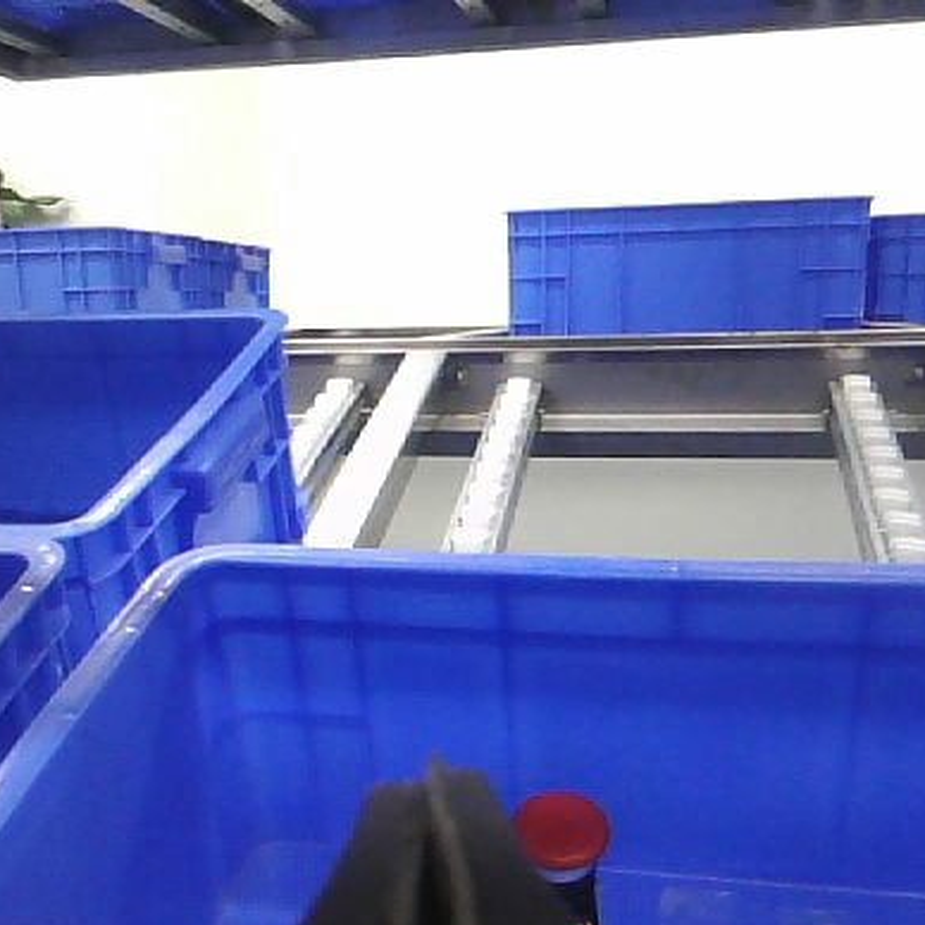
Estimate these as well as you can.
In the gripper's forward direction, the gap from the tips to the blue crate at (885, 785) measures 31 centimetres.
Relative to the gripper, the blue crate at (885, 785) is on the right.
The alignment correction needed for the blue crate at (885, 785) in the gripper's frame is 19 centimetres to the right and 18 centimetres down.
